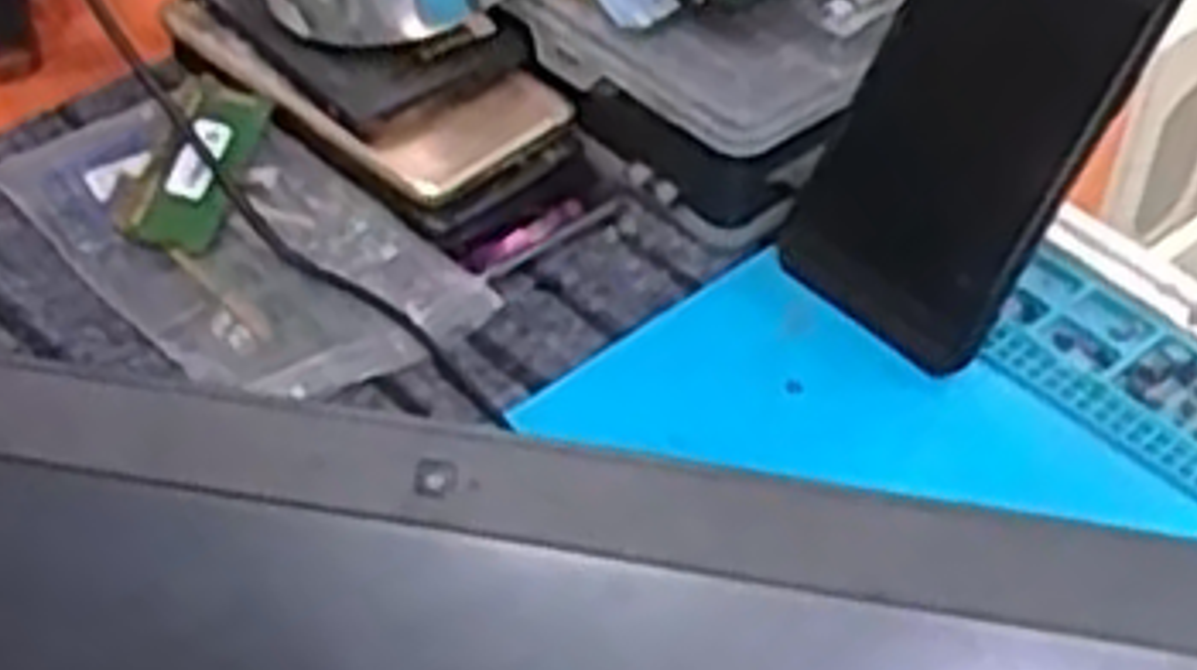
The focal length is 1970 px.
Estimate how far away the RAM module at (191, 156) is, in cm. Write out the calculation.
Edges: (233, 87), (152, 249)
Actual span ≈ 5.8 cm
Span in pixels = √((233 - 152)² + (249 - 87)²) = 181 px
Distance = focal length × actual span / span in pixels = 1970 × 5.8 / 181 = 63.1 cm
